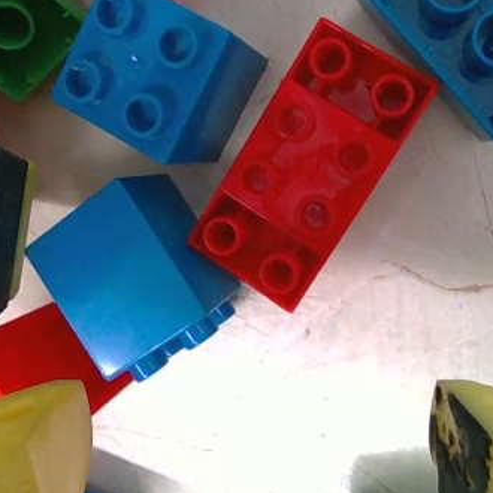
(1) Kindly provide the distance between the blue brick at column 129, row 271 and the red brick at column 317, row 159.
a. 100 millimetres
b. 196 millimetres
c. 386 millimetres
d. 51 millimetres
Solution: d. 51 millimetres
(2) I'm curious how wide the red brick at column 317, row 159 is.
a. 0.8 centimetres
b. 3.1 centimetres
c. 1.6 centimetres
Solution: b. 3.1 centimetres
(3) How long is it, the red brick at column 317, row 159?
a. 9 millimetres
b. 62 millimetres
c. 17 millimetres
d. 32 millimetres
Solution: b. 62 millimetres
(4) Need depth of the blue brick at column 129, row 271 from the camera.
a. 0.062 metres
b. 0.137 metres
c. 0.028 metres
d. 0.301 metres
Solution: b. 0.137 metres
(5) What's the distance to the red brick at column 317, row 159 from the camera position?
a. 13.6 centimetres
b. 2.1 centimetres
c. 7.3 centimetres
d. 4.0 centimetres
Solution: a. 13.6 centimetres
